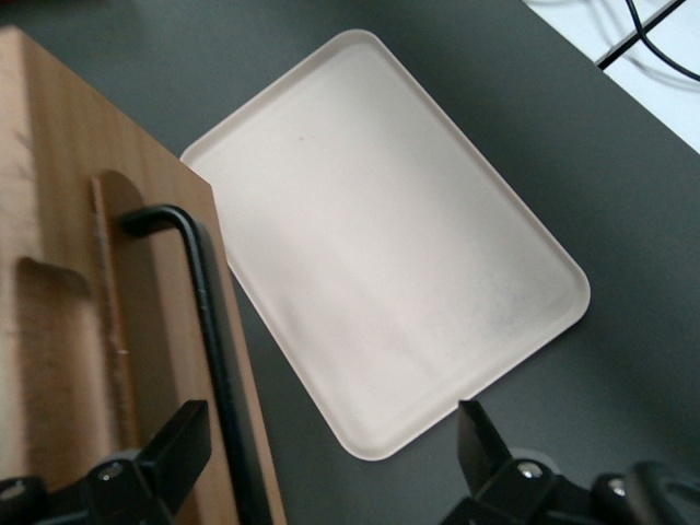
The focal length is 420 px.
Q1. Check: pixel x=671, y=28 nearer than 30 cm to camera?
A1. no

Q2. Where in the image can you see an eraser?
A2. can't see any eraser

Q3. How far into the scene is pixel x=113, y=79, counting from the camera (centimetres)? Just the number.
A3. 50.8

